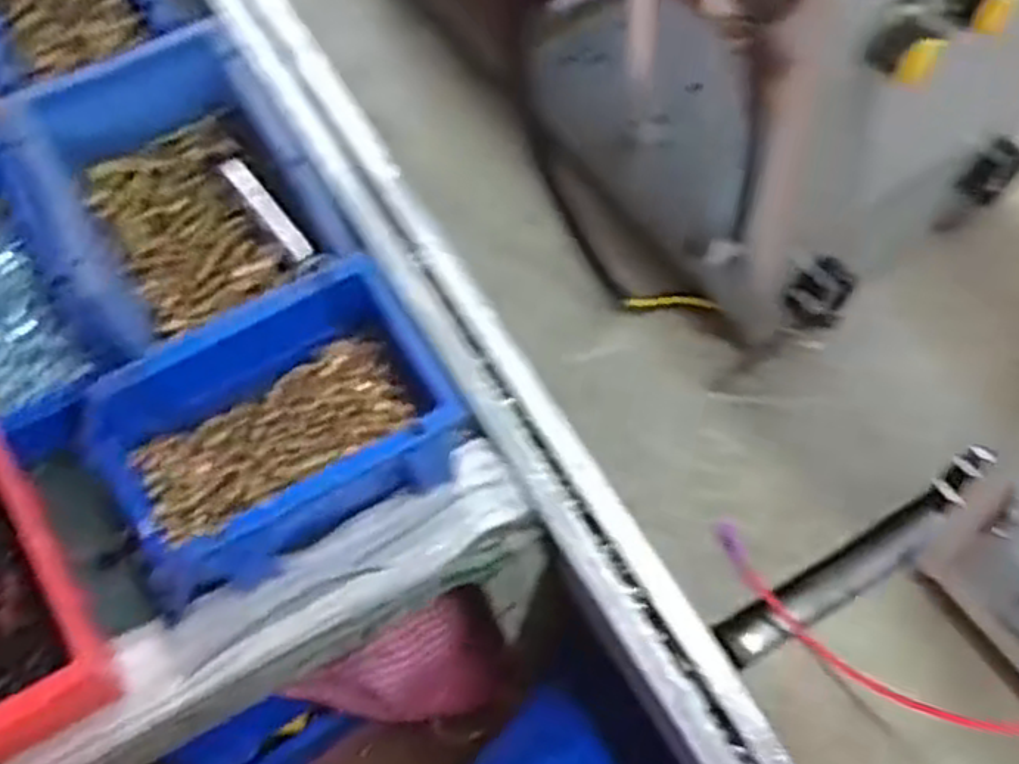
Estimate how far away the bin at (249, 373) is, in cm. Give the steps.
Endpoints: (117, 511), (429, 353)
Physical span ≈ 16.9 cm
Apparent span = √((429 - 117)² + (511 - 353)²) = 350 px
Focal length ≈ 1010 px
Distance from the camera = focal length × physical span / apparent span = 1010 × 16.9 / 350 = 48.8 cm
